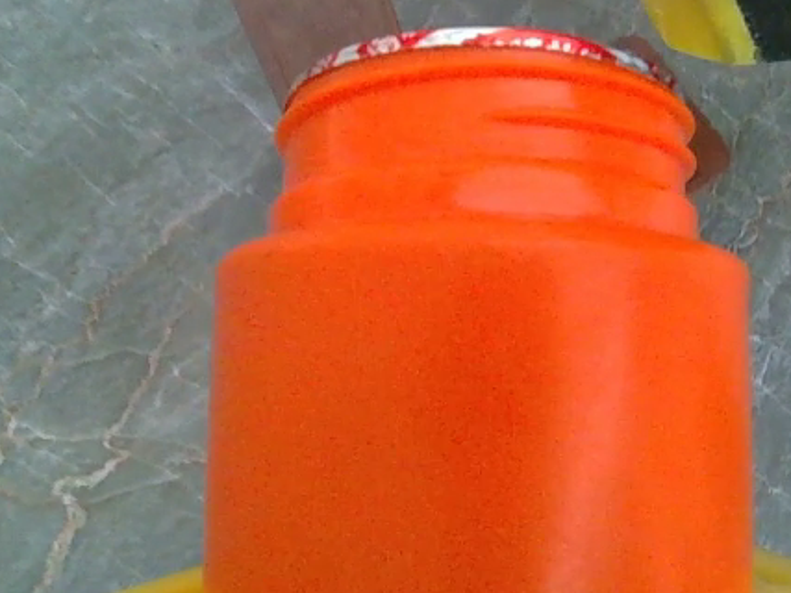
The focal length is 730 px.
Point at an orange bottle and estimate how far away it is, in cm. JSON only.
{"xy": [478, 519], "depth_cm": 5.4}
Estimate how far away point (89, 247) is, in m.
0.150
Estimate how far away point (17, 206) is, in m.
0.149
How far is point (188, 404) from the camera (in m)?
0.146
